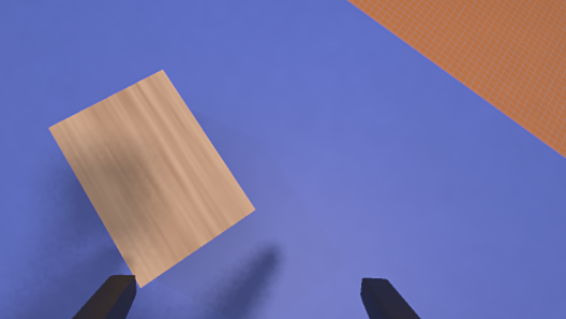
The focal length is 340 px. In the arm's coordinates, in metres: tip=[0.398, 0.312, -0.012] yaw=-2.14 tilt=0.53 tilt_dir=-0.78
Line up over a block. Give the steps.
Block: pixel (151, 175)
Spot straight below the gripper: (232, 269)
Error right in the image ≈ -0.036 m
Error up in the image ≈ 0.038 m
Image right, in the arm's axes = (cos(yaw), sin(yaw)) = (cos(-2.14), sin(-2.14)) = (-0.539, -0.842)
Image up, in the arm's axes = (-sin(yaw), cos(yaw)) = (0.842, -0.539)
Move = error right × image right + error up × image up = -0.036 × (-0.539, -0.842) + 0.038 × (0.842, -0.539) = (0.051, 0.010) m
Target = tip + move = (0.398, 0.312) + (0.051, 0.010) = (0.449, 0.322) m
Length of the move = √(0.051² + 0.010²) = 0.052 m
Lined up already (within 0.02 m)? 0.052 ≥ 0.02, so no
